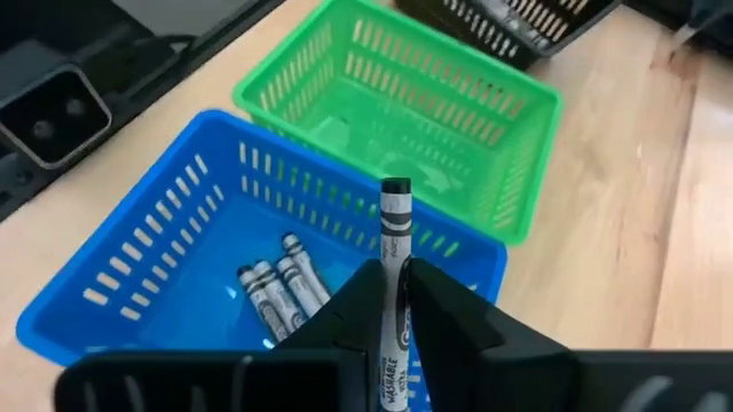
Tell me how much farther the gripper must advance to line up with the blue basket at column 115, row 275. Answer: 33 mm
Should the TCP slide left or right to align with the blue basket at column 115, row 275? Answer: left
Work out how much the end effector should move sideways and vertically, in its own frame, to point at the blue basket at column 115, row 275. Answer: 111 mm to the left, then 21 mm down
